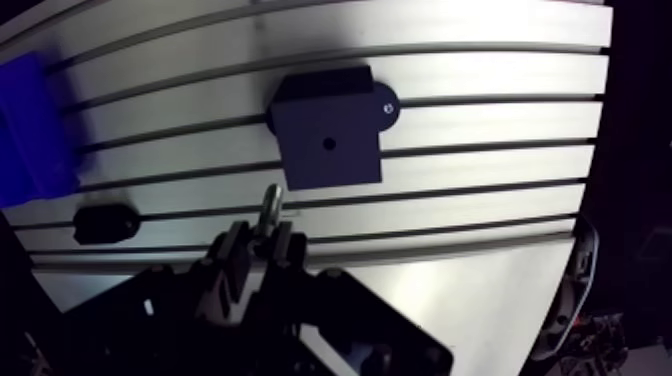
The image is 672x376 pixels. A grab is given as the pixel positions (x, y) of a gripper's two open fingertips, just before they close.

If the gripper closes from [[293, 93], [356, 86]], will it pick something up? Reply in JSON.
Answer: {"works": false, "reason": "too_narrow"}

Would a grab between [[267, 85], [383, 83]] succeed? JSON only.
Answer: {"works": true}

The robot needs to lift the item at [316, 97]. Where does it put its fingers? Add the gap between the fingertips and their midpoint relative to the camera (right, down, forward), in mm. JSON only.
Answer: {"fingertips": [[270, 96], [384, 105]], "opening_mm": 89, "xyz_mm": [-4, -76, 290]}

